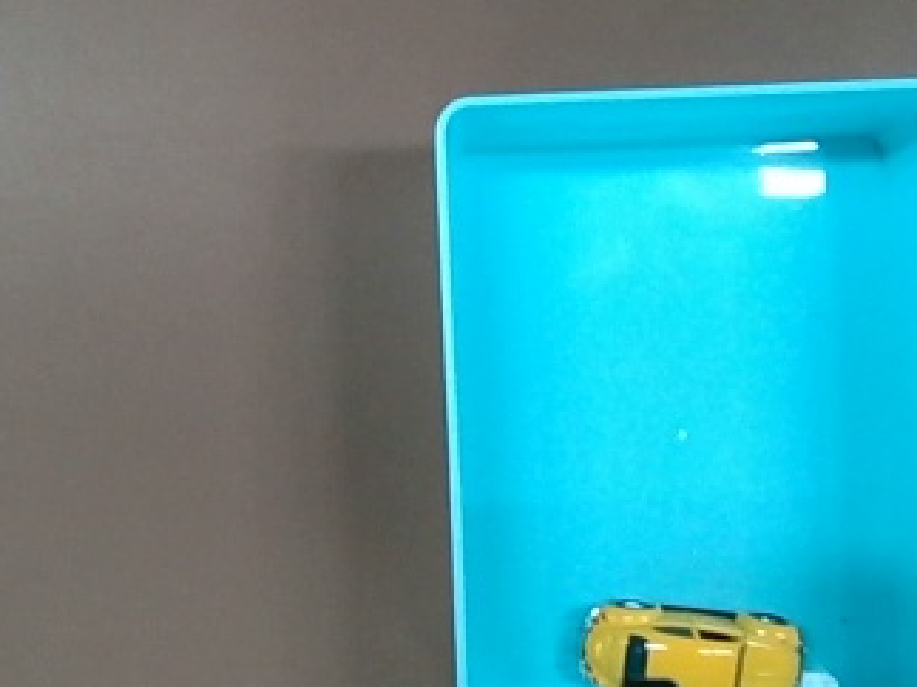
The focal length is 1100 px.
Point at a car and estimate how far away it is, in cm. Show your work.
Position in the image: (728, 660)
Endpoints: (583, 644), (803, 669)
Apparent size = √((803 - 583)² + (669 - 644)²) = 221 px
Physical size ≈ 10.6 cm
Distance = focal length · physical size / apparent size = 1100 · 10.6 / 221 = 52.8 cm
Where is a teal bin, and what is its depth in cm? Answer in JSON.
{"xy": [733, 305], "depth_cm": 55.2}
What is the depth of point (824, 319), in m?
0.552
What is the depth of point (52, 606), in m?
0.558
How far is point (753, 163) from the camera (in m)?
0.552
